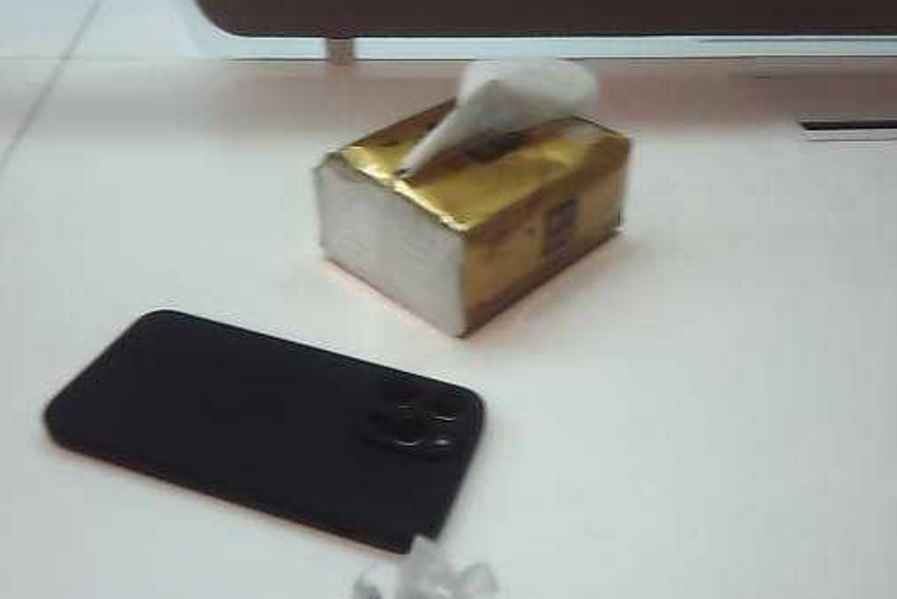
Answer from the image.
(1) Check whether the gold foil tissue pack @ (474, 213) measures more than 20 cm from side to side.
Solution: No
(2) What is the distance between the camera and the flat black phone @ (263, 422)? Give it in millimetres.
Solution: 316 mm
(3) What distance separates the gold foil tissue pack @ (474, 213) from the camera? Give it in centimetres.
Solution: 35.2 cm
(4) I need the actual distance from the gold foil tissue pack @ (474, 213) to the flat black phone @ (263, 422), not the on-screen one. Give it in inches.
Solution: 4.9 in
